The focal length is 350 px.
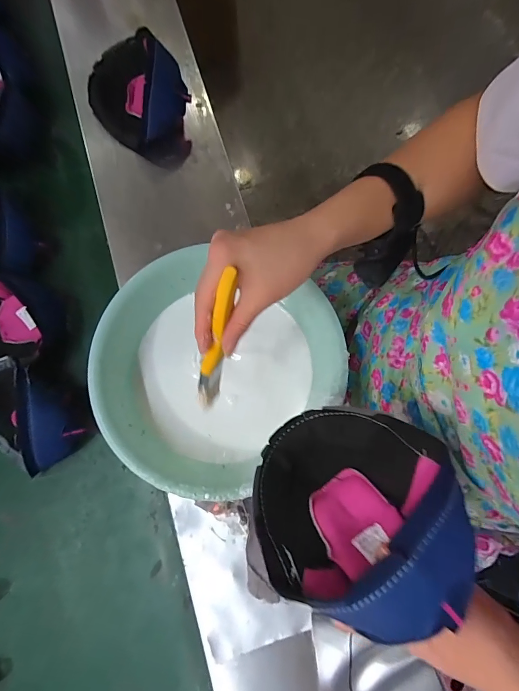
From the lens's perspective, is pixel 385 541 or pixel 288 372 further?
pixel 288 372

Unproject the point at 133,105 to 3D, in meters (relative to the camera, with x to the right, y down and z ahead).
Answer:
(-0.219, -0.419, 0.604)

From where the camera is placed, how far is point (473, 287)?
231 mm

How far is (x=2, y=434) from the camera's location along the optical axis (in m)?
0.536

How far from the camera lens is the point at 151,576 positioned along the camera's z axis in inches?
19.72

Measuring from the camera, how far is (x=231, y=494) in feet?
1.279

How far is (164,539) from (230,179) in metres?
0.590

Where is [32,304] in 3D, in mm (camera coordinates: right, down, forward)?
(-328, -59, 500)

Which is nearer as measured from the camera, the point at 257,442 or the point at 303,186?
the point at 257,442

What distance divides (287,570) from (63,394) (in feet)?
1.365

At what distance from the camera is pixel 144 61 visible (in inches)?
22.83

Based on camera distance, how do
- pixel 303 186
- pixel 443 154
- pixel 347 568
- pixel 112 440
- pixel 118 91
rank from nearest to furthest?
pixel 347 568
pixel 443 154
pixel 112 440
pixel 118 91
pixel 303 186

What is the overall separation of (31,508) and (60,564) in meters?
0.093

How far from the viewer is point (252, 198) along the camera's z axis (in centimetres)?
129.1

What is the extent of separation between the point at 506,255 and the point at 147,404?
0.431 metres

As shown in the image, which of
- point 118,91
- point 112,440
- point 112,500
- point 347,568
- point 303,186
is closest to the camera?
point 347,568

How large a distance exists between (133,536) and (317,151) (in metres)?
1.509

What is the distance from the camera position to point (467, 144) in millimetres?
296

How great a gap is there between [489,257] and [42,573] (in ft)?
2.192

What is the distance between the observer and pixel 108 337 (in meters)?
0.452

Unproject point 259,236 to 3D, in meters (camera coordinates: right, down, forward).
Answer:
(0.000, -0.084, 0.266)

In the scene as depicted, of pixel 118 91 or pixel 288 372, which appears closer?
pixel 288 372

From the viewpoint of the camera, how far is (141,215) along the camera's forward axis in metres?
0.592
